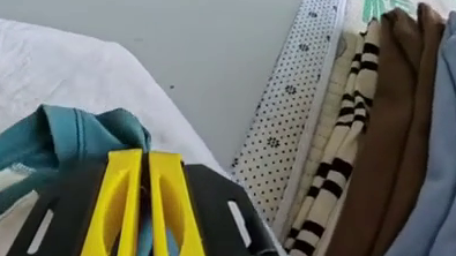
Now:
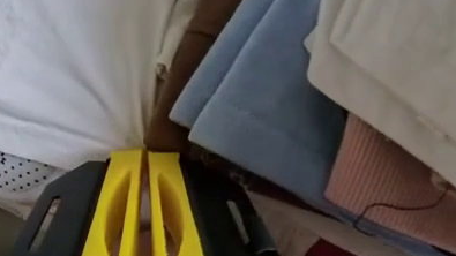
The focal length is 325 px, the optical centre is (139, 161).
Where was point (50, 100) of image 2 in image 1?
out of view
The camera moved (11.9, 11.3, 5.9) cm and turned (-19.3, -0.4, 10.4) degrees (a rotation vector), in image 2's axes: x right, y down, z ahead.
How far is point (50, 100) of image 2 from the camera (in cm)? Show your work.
In image 1: out of view, so can't triangulate
Depth ≈ 21.2 cm
